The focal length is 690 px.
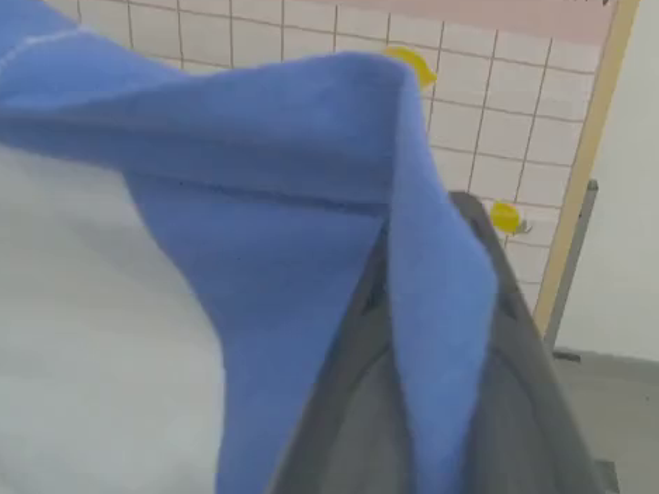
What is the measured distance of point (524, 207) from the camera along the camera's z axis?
68.9 cm

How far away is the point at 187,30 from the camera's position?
64.9cm

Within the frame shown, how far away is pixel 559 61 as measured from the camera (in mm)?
599

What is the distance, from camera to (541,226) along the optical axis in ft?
2.295

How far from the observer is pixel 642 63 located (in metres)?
0.760

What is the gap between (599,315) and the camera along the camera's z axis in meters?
0.985

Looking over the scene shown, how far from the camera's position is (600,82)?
1.983 ft
